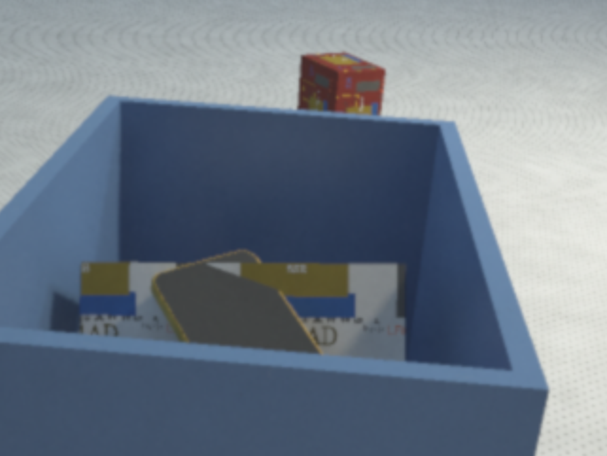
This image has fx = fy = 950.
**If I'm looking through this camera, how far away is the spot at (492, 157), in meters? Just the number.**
1.392

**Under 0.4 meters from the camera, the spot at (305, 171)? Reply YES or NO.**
NO

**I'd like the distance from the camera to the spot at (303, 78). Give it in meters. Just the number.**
1.204

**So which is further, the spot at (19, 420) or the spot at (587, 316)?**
spot at (587, 316)

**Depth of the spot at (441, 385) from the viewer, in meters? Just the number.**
0.366

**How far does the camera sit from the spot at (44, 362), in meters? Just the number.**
0.371

